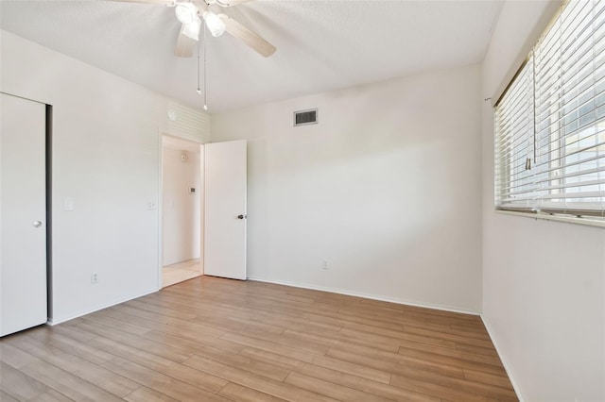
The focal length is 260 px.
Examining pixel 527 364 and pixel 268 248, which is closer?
pixel 527 364

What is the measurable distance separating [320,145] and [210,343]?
2.56 meters

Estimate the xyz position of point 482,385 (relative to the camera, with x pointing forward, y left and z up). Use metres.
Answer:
(1.65, -1.15, -1.18)

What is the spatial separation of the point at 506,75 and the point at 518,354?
1852mm

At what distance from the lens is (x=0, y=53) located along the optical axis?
7.12 feet

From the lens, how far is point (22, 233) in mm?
2312

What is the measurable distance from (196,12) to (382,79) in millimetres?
2184

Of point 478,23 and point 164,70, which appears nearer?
point 478,23

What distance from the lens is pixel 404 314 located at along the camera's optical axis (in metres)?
2.72

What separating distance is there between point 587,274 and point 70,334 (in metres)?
3.52

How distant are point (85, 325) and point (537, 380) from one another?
350 centimetres

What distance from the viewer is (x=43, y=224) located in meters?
2.45

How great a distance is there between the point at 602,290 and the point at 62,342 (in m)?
3.41

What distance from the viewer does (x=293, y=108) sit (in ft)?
12.0

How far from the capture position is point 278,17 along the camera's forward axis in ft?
6.63

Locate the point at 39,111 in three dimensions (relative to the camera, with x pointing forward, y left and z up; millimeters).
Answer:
(2430, 2477, 840)

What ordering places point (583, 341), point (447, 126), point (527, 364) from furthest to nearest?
point (447, 126), point (527, 364), point (583, 341)

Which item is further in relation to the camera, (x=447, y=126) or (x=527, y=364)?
(x=447, y=126)

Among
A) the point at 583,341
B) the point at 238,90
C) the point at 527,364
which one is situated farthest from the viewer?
the point at 238,90

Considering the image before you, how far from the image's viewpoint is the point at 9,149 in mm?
2229

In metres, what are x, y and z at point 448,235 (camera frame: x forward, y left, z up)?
(2.82, -1.59, -0.38)

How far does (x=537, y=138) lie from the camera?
140cm

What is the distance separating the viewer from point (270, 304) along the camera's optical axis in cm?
300
